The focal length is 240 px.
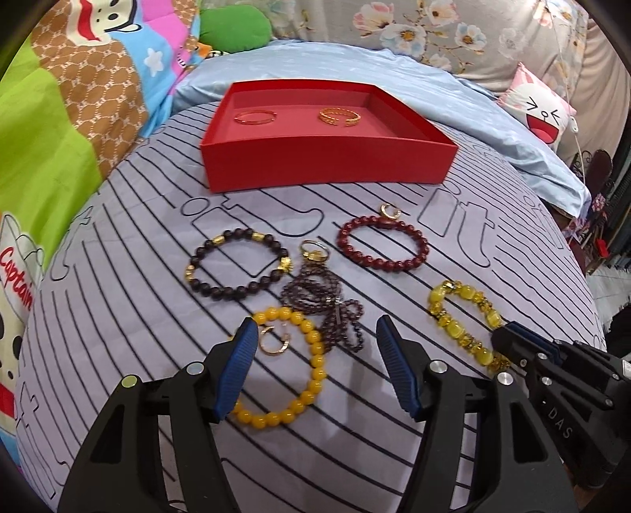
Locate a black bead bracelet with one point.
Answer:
(236,272)

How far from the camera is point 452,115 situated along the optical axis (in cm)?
36.9

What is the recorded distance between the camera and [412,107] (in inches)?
14.47

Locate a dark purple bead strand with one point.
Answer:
[327,308]

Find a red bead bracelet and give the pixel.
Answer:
(382,245)

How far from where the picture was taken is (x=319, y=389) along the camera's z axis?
4.48 inches

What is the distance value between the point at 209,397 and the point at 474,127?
57.4 cm

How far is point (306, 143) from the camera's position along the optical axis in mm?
173

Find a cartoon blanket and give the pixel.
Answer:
(59, 118)

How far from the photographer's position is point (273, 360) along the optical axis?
12.4 centimetres

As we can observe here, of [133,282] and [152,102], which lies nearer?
[133,282]

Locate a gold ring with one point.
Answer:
(273, 341)

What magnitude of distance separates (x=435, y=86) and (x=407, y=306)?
744 millimetres

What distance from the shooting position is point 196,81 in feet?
1.14

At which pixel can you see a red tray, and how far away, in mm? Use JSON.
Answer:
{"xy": [327, 163], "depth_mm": 194}

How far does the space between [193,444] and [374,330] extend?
0.386 ft

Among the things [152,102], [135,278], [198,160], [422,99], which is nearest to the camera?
[135,278]

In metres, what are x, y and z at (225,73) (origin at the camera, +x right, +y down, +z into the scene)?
(-0.189, -0.385, 0.376)

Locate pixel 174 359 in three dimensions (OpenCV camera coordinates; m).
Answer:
(-0.082, 0.060, 0.115)

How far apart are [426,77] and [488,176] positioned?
2.104 ft

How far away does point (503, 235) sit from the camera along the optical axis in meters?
0.20

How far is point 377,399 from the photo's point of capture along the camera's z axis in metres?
0.11

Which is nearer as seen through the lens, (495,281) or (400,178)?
(495,281)
